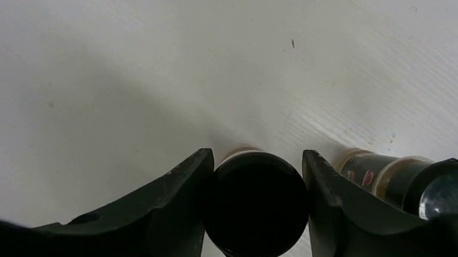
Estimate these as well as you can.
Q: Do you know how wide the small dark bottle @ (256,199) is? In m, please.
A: 0.040m
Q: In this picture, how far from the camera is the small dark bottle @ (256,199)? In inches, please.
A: 4.9in
